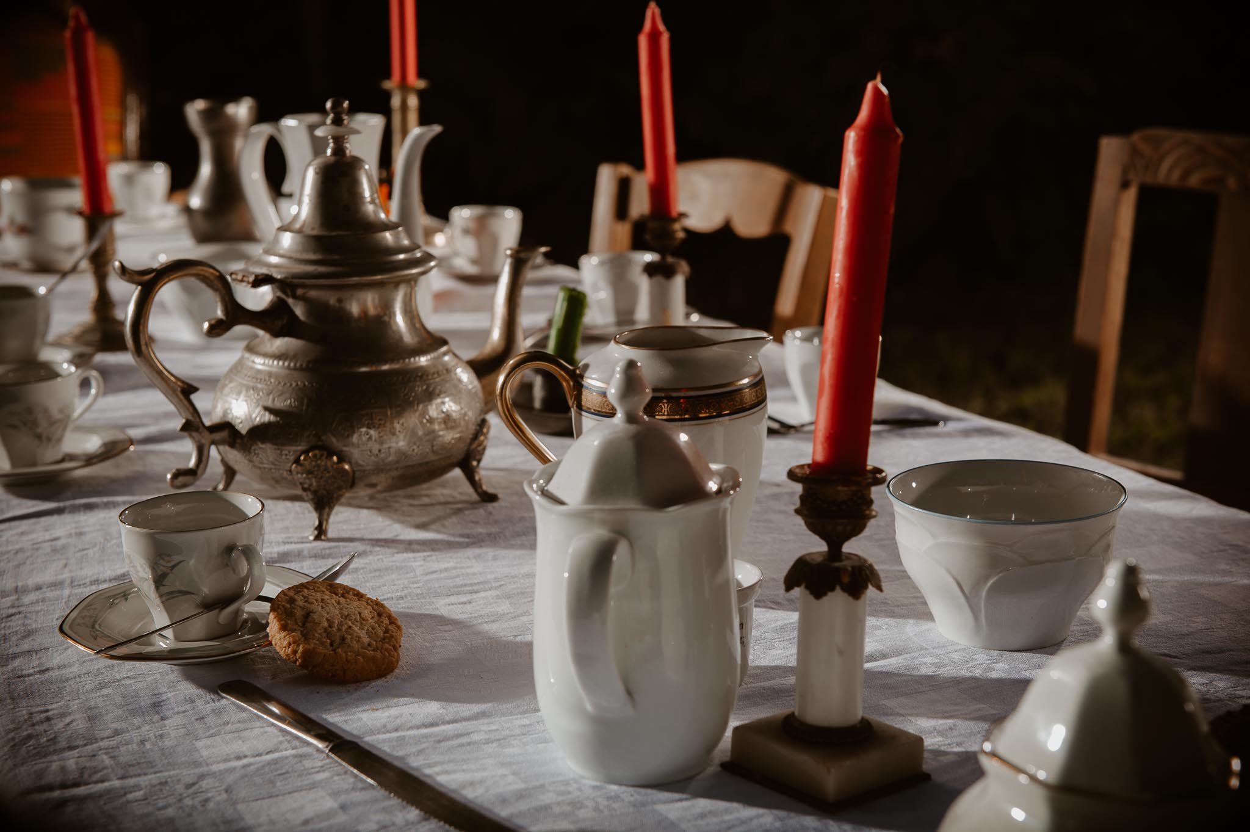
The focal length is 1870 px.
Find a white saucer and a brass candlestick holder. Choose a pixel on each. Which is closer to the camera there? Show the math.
White saucer: at (135, 620), depth ≈ 96.0 cm
Brass candlestick holder: at (830, 668), depth ≈ 78.9 cm
Comparison: 78.9 < 96.0
Answer: brass candlestick holder
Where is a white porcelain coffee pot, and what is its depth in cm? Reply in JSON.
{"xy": [634, 596], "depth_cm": 76.7}
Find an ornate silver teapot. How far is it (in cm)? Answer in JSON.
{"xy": [335, 350], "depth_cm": 110.5}
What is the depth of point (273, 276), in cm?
109.0
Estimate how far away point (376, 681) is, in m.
0.902
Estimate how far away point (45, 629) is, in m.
0.964
